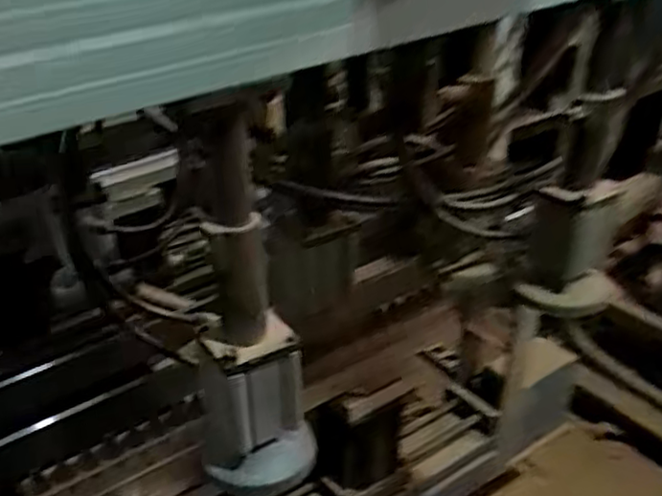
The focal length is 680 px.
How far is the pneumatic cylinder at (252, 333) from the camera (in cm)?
52.2
